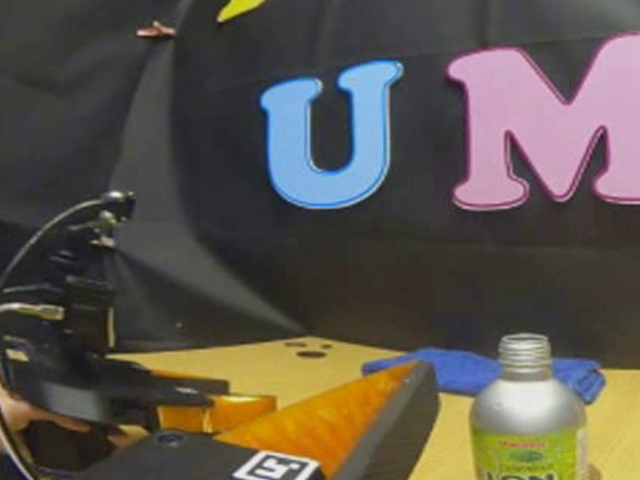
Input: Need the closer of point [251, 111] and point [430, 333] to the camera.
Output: Point [430, 333].
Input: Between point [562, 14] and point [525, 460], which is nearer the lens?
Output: Point [525, 460].
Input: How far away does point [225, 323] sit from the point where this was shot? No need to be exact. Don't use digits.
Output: One hundred two centimetres.
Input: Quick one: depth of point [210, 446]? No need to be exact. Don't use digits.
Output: Ten centimetres.
